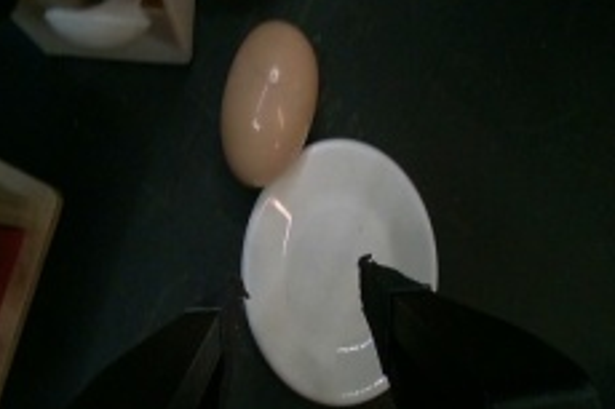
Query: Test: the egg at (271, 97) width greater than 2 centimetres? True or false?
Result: true
